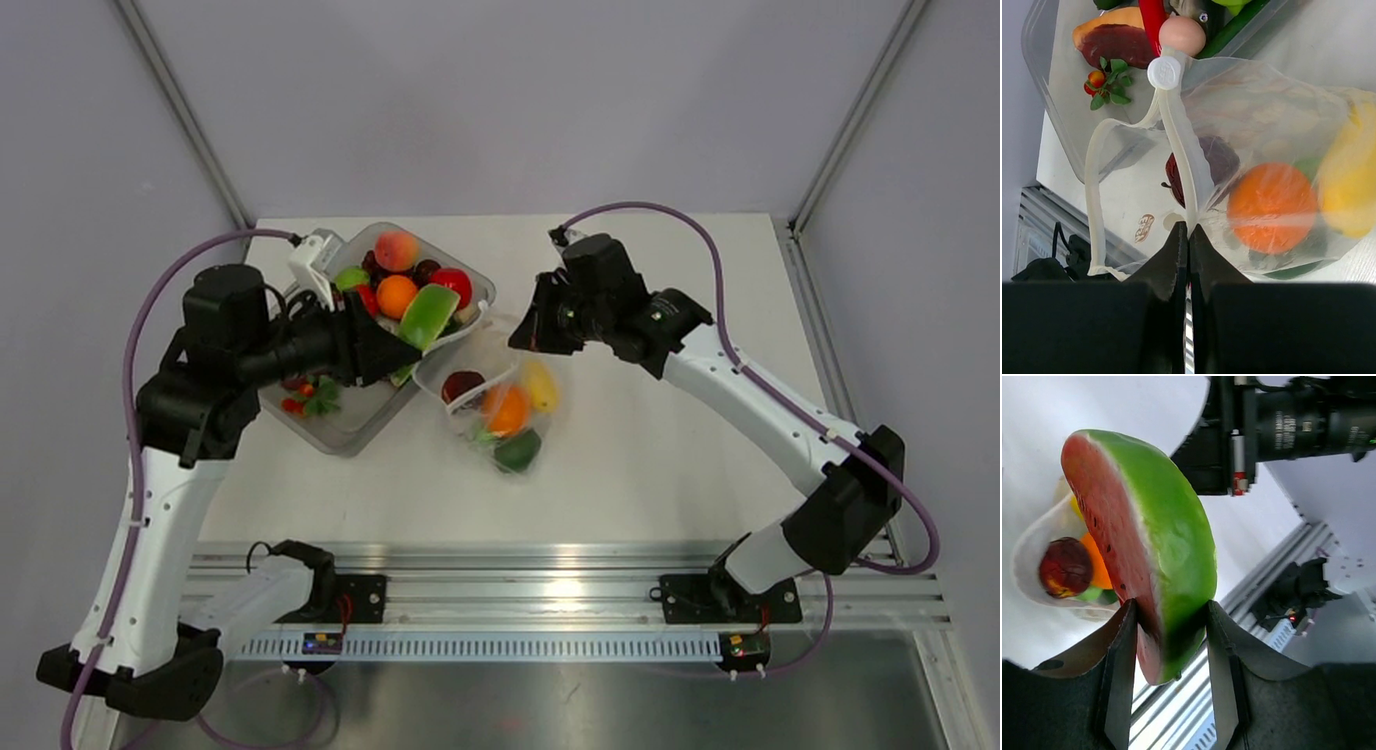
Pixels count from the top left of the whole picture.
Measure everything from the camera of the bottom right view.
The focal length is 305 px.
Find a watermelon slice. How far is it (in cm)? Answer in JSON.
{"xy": [1161, 532], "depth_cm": 11.6}
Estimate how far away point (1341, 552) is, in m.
0.865
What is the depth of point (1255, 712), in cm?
6.0
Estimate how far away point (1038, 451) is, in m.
0.512
